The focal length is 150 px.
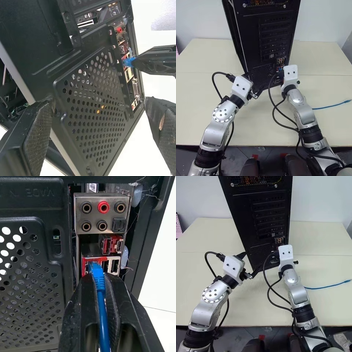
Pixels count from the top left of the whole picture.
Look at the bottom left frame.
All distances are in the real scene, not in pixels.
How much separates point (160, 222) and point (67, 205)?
0.071m

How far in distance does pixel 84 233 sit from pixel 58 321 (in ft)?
0.315

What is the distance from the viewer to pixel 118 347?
0.065 meters

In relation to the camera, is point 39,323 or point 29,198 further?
point 39,323

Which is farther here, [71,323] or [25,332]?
[25,332]

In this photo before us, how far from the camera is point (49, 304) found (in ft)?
0.450

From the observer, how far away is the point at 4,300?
0.412ft

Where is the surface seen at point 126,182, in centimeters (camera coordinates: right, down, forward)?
(2.5, -5.3, 9.7)

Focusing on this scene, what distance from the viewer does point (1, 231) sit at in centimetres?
9.5

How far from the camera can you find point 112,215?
0.355 ft

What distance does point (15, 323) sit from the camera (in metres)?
0.142

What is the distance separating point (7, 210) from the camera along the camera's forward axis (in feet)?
0.295

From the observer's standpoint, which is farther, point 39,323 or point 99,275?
point 39,323

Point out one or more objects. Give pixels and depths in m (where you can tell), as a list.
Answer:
- round audio jacks [103, 208]: 0.105 m
- plug [94, 268]: 0.107 m
- blue ethernet cable [101, 313]

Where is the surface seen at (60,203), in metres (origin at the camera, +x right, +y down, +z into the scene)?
(-0.018, -0.039, 0.095)

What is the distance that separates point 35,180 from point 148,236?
0.295ft

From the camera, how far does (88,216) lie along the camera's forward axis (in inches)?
4.16

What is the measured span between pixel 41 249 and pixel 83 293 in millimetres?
54
